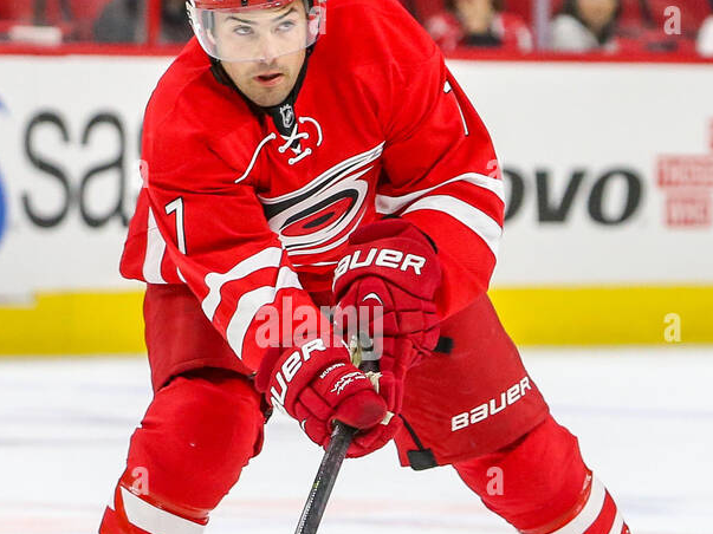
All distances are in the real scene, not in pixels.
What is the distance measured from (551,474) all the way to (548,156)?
41.1 feet

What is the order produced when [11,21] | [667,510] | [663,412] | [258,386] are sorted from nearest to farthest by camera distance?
[258,386] → [667,510] → [663,412] → [11,21]

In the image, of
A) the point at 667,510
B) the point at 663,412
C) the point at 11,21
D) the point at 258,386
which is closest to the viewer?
the point at 258,386

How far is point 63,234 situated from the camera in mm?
17766

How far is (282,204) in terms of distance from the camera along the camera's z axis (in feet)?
21.8

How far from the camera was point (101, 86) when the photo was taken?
17.8 m

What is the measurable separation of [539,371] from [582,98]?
2.36 meters

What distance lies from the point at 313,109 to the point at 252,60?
0.50 feet

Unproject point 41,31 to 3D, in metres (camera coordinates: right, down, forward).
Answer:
(-1.03, -0.77, 17.61)

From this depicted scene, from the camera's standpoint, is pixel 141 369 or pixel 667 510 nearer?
pixel 667 510

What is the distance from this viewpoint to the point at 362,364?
6.30 meters

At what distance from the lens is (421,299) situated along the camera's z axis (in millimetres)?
6275

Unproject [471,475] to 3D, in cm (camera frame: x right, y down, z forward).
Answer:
(14, 26, 668)

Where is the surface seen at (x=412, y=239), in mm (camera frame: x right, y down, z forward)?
(66, -33, 6429)

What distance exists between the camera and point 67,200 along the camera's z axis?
58.3ft

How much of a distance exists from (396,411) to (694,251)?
518 inches

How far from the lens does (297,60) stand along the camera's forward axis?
6.46 m

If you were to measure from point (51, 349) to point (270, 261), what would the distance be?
38.0ft

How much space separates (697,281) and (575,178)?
65cm

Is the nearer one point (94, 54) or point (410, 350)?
point (410, 350)

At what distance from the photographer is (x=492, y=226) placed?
22.3ft

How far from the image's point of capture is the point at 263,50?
633 centimetres
